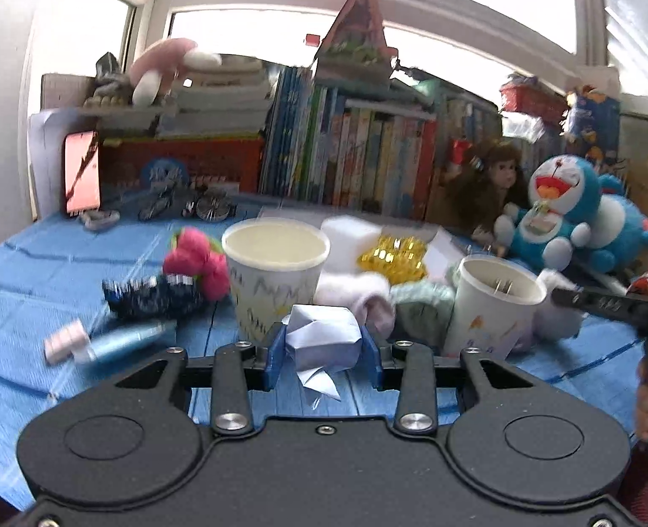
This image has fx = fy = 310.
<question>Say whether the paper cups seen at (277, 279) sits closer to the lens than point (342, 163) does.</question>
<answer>yes</answer>
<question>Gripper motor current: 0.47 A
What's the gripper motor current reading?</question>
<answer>0.47 A</answer>
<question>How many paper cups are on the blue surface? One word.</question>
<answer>Two</answer>
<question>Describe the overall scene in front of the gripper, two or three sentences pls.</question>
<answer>The gripper is holding a crumpled piece of white paper over a surface with a blue cover. Paper cups and assorted small items sit just beyond it. Behind them are a row of books, a doll and blue plush toys, with windows at the back.</answer>
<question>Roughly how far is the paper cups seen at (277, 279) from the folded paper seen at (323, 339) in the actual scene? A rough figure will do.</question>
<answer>approx. 8 cm</answer>
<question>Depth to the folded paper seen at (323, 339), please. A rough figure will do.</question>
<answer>approx. 13 cm</answer>
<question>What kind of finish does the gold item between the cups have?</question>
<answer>Shiny, crinkled metallic</answer>
